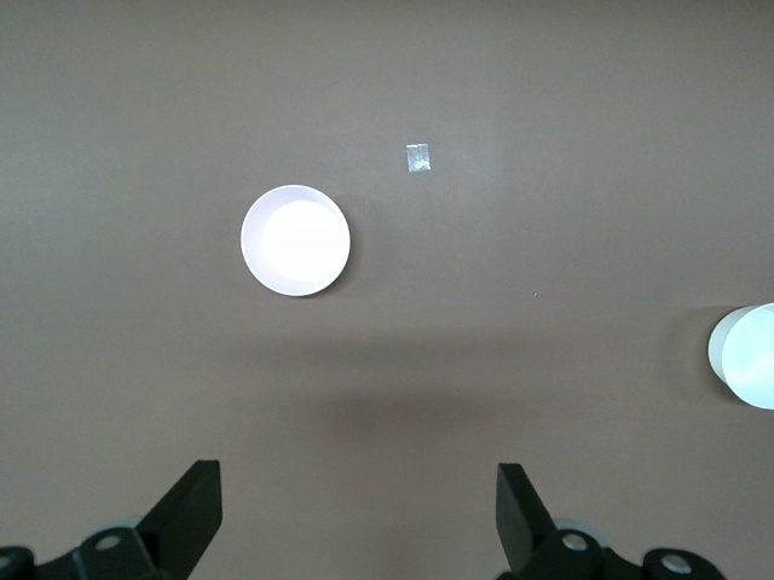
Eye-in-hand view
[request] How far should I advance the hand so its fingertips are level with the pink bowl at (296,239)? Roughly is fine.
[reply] About 16 in
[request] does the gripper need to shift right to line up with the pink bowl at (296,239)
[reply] Nope
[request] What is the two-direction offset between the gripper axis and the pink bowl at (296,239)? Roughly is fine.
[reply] Left: 4 in / up: 4 in
